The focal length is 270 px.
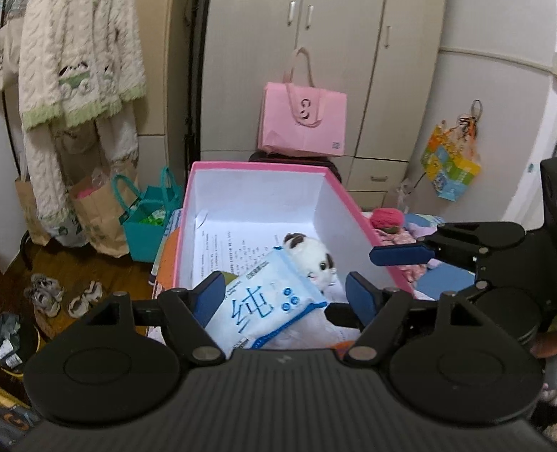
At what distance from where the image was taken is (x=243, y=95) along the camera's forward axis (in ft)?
3.058

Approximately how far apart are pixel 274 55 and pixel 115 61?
0.602 metres

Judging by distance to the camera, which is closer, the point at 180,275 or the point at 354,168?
the point at 180,275

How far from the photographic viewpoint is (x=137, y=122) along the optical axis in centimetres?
100.7

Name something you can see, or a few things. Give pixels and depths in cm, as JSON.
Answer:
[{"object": "pink tote bag", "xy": [303, 122], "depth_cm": 92.4}, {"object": "printed sheet", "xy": [229, 250], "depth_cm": 38.1}, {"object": "pink box", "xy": [257, 165], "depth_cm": 37.9}, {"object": "white plush toy", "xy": [312, 259], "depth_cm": 29.5}]

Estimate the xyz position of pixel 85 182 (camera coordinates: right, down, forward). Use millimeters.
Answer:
(-800, -170, 882)

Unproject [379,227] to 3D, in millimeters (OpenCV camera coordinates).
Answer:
(173, 4, 434)

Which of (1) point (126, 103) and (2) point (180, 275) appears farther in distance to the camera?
(1) point (126, 103)

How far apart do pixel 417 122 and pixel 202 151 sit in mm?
1030

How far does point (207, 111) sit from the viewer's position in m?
0.944

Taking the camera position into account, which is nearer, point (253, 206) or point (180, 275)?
point (180, 275)

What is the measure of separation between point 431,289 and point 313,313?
239 millimetres

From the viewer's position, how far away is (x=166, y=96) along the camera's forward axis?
37.93 inches

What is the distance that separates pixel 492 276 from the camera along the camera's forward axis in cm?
11.8

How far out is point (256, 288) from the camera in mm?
258

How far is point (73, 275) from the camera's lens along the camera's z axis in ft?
3.253

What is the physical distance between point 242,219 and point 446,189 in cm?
85.3

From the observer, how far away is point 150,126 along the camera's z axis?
103.2 cm
